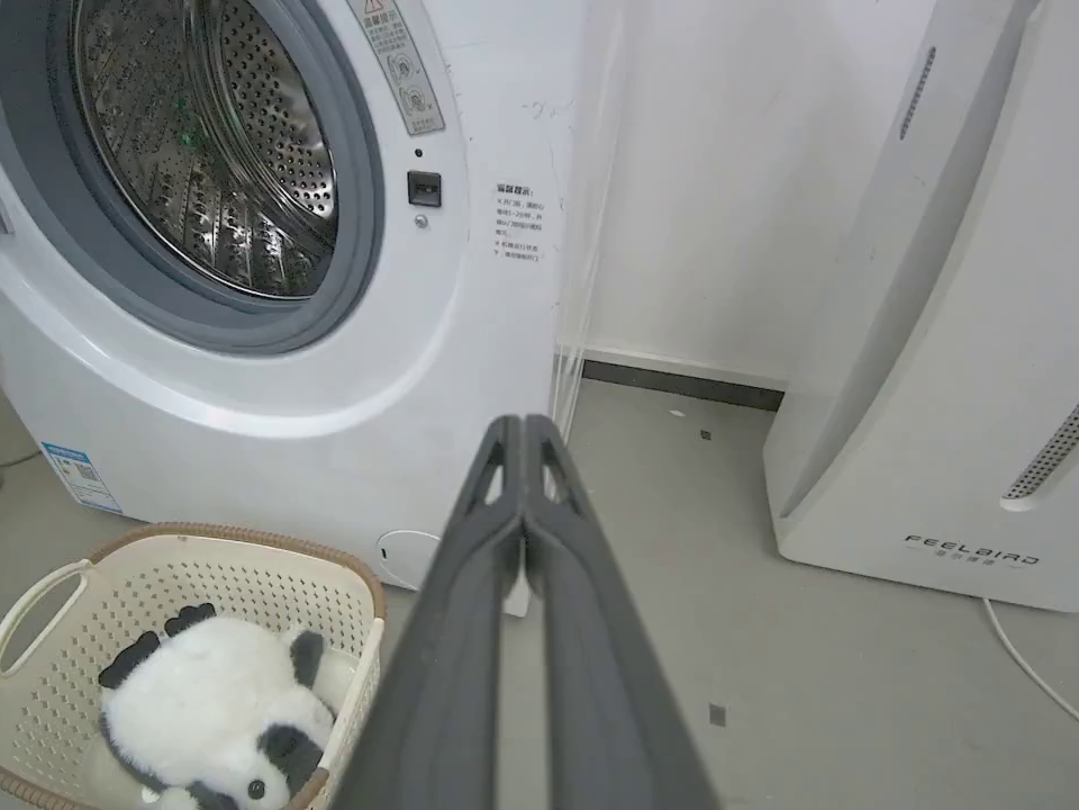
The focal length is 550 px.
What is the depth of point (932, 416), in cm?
51.5
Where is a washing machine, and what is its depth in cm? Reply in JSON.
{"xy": [237, 204], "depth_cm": 58.6}
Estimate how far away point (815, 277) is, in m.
0.808
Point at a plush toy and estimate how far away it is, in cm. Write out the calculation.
Location: (217, 723)
Edge pixels: (102, 706), (326, 706)
Size in the image = 326 - 102 = 224 px
True size ≈ 17.7 cm
Depth = focal length × true size / size in the image = 550 × 17.7 / 224 = 43.5 cm
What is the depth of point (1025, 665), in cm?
59.9
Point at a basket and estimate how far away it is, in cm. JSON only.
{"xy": [277, 581], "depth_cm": 55.9}
